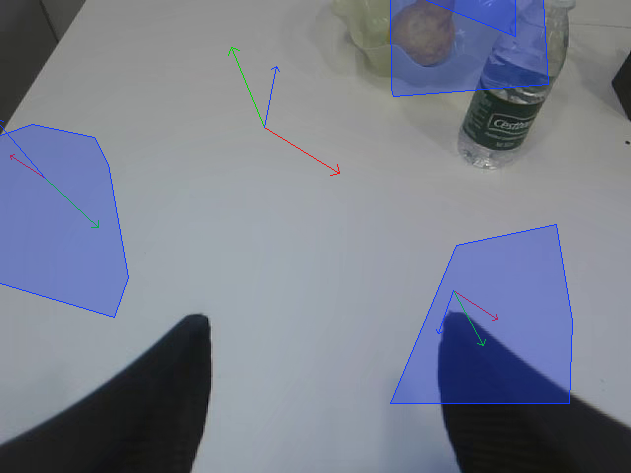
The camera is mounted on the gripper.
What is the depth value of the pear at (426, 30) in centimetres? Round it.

48 cm

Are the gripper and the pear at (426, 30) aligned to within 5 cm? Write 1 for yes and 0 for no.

0

